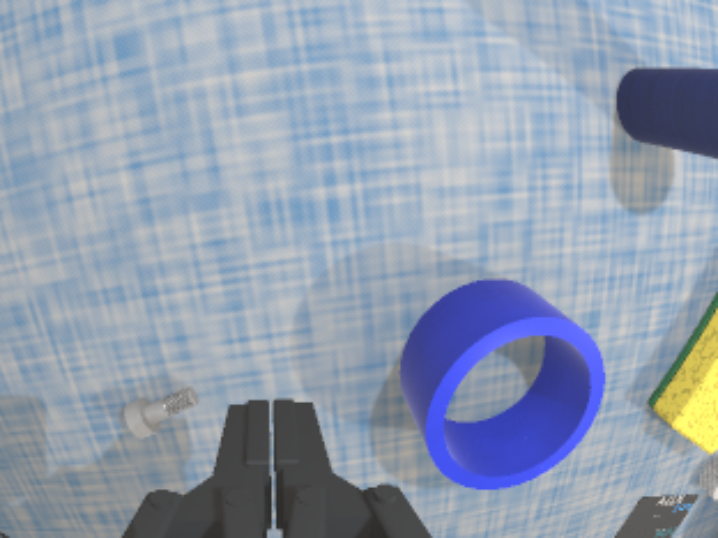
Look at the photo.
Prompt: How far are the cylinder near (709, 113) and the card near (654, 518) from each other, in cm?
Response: Approx. 33.7 centimeters

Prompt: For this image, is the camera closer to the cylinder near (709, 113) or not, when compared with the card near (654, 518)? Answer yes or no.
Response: Yes

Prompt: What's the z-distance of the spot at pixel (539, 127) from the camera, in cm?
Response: Approx. 22.8 centimeters

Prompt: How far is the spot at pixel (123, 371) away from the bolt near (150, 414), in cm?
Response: Approx. 2.7 centimeters

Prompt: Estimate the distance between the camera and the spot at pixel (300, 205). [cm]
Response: Approx. 21.9 centimeters

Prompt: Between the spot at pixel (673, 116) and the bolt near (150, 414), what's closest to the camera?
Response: The spot at pixel (673, 116)

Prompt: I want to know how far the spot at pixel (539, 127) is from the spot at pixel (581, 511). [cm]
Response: Approx. 26.8 centimeters

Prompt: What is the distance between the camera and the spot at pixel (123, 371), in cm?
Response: Approx. 22.6 centimeters

